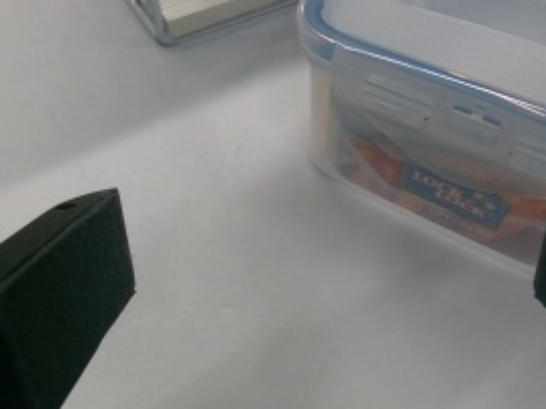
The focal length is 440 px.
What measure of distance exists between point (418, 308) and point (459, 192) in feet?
0.134

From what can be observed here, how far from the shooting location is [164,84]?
21.5cm

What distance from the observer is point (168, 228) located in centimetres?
16.7

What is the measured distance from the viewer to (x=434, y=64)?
0.378ft

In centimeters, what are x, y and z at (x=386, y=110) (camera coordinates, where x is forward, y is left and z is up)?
(12.7, -3.3, 2.7)

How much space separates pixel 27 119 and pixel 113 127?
40 mm

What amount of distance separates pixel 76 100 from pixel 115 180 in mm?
55

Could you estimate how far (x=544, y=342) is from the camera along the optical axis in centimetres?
13.5

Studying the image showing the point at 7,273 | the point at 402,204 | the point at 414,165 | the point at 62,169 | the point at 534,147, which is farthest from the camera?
the point at 62,169

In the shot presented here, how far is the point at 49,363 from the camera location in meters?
0.071

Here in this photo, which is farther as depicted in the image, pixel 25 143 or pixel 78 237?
pixel 25 143

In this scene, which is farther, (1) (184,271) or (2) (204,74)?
(2) (204,74)

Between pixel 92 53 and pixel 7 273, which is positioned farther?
pixel 92 53

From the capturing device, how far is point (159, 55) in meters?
0.229

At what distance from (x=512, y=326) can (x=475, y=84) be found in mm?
82

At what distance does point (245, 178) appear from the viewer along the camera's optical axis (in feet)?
0.591

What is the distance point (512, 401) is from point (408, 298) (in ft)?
0.141

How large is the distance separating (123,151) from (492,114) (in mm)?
144

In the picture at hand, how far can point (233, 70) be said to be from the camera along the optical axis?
0.721 ft

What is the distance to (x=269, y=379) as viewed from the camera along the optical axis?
0.437ft

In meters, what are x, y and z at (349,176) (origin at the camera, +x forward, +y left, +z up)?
(0.171, -0.030, 0.011)

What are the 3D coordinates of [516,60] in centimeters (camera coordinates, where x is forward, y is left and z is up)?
(11.4, -6.5, 3.8)

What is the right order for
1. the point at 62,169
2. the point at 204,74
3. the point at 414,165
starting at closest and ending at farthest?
the point at 414,165, the point at 62,169, the point at 204,74
